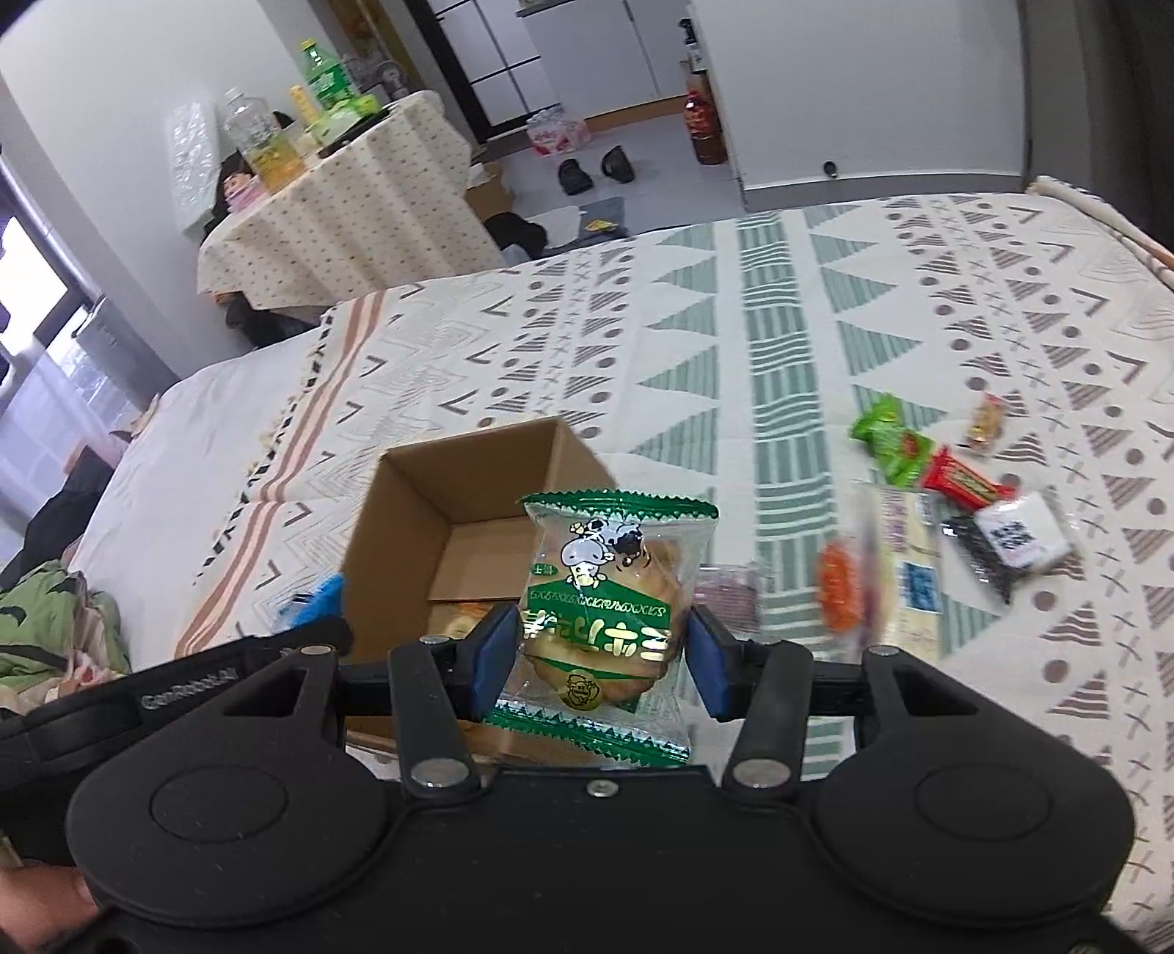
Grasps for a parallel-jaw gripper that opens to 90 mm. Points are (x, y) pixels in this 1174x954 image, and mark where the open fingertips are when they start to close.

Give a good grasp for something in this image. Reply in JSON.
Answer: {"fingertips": [[961, 417], [1007, 437]]}

